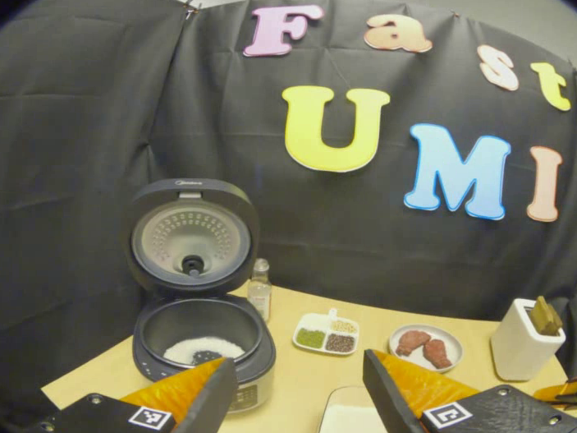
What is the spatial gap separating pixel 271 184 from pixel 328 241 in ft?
0.957

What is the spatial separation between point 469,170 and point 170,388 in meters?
0.924

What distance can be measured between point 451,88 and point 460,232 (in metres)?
0.563

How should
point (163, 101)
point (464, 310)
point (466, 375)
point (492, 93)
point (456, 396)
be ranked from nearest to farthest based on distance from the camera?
point (456, 396) → point (466, 375) → point (492, 93) → point (464, 310) → point (163, 101)

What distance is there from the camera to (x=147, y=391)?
0.266ft

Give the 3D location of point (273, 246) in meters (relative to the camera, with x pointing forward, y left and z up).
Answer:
(0.914, 0.052, -0.118)

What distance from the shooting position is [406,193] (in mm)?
768

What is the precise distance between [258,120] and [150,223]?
61.4cm

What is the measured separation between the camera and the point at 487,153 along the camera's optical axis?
2.166ft

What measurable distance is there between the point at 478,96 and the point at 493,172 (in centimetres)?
30.5

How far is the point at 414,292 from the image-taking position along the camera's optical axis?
0.813 metres

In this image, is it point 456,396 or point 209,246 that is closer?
point 456,396

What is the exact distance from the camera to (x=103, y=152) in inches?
28.97

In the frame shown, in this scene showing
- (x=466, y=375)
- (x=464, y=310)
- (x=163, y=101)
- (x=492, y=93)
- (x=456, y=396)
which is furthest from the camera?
(x=163, y=101)

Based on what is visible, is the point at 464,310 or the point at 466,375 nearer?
the point at 466,375

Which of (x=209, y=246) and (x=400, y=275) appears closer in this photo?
(x=209, y=246)

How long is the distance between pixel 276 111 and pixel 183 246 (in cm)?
62.0

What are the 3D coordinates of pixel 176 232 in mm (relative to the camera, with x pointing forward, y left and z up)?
(428, 196, -30)

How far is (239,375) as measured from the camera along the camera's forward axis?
30.2 centimetres

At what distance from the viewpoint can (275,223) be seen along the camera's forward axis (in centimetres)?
89.7

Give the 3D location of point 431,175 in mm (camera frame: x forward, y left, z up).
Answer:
(736, -451, 155)

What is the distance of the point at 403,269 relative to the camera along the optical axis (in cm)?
81.0

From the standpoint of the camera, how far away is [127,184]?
846 mm
